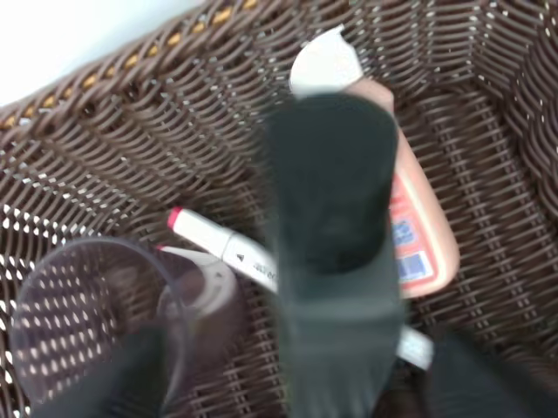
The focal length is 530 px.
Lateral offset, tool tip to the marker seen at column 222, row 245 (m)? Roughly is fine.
0.03 m to the left
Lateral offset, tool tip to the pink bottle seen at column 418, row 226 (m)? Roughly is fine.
0.05 m to the right
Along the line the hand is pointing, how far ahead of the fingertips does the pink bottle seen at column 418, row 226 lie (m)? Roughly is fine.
0.10 m
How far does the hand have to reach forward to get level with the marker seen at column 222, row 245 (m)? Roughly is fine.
0.14 m
